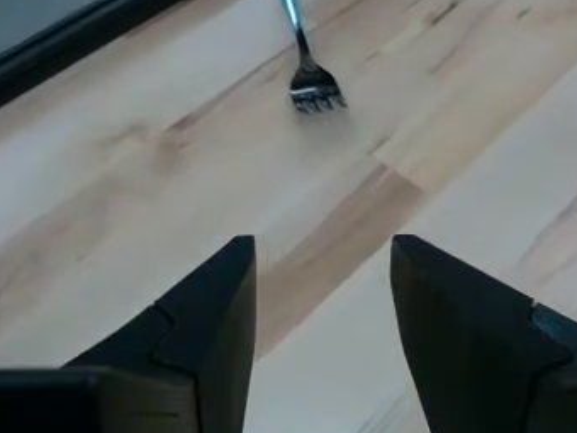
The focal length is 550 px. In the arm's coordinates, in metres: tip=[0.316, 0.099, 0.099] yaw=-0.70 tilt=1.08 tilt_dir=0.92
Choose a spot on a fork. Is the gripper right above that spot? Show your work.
Fork: at (314, 90)
Where the gripper would land: (336, 430)
Offset right in the image ≈ 0.002 m
Offset up in the image ≈ 0.170 m
Image right, in the arm's axes = (cos(yaw), sin(yaw)) = (cos(-0.70), sin(-0.70)) = (0.765, -0.644)
Image up, in the arm's axes = (-sin(yaw), cos(yaw)) = (0.644, 0.765)
Move = offset right * image right + offset up * image up = 0.002 * (0.765, -0.644) + 0.170 * (0.644, 0.765) = (0.111, 0.129) m
New position = tip + move = (0.316, 0.099) + (0.111, 0.129) = (0.427, 0.228) m
Length of the move = sqrt(0.111^2 + 0.129^2) = 0.170 m
Lined up (within 0.02 m)? 0.170 >= 0.02, so no
